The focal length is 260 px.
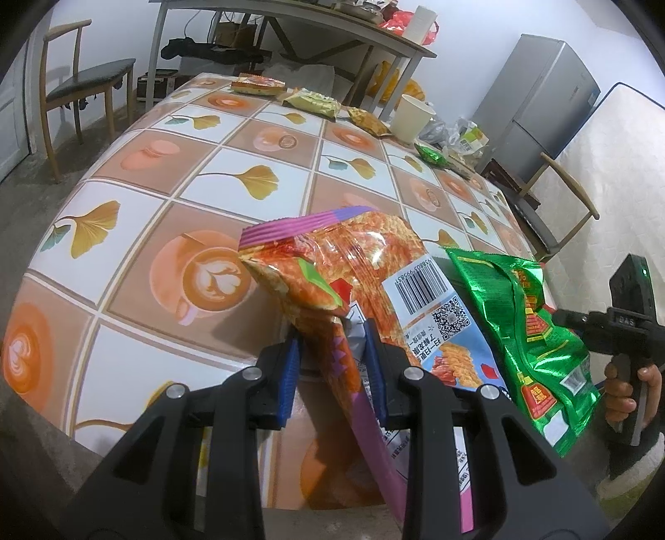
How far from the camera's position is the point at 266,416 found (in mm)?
63

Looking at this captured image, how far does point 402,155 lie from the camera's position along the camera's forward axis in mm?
382

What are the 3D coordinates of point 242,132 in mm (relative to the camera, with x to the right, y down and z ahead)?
(-103, -149, 246)

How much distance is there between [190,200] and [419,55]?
92.6 cm

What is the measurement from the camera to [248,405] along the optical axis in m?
0.06

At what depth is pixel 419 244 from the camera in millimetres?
166

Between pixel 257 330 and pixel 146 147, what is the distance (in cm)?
20.8

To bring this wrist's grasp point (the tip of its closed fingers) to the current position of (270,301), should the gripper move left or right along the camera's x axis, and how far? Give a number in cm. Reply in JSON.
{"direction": "left", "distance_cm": 3.4}

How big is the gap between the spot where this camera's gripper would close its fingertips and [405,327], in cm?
4.0

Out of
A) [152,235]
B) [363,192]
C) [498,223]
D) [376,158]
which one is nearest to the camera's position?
[152,235]

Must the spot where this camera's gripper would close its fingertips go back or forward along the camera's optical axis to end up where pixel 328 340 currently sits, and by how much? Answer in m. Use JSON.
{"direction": "back", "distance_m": 0.031}

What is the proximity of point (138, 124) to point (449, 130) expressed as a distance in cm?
162.2

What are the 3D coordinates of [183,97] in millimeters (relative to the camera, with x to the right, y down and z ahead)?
(-224, -251, 270)

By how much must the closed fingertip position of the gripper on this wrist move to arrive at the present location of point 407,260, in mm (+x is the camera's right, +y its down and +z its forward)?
(46, -38, 23)

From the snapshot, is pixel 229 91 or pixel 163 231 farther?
pixel 229 91

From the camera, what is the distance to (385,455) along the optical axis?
0.260 ft

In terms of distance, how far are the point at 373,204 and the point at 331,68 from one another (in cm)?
137.7

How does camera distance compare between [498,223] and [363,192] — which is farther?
[498,223]

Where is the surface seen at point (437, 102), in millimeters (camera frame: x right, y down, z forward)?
(897, -1418, 1759)

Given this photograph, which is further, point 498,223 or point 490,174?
point 490,174

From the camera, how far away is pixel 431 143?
51.53 inches

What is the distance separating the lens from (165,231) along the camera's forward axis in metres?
0.13

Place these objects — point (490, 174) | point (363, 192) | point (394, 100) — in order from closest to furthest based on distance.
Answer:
1. point (363, 192)
2. point (394, 100)
3. point (490, 174)

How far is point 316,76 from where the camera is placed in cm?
112.7

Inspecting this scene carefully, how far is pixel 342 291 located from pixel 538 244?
1030 millimetres

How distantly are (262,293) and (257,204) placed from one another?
0.251 ft

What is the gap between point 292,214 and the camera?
188mm
